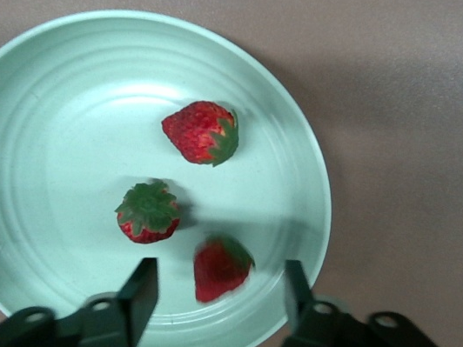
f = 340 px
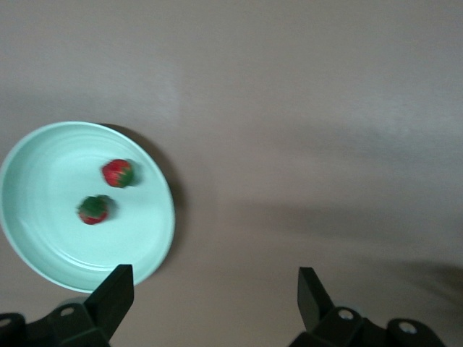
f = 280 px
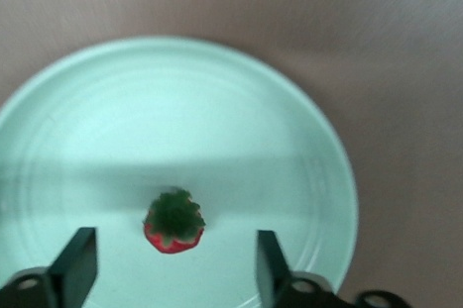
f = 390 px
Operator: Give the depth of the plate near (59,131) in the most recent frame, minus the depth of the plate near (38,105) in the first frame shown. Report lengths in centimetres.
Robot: 2.8
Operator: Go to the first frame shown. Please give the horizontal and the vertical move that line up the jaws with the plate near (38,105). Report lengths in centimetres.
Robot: left: 9.6, up: 9.0
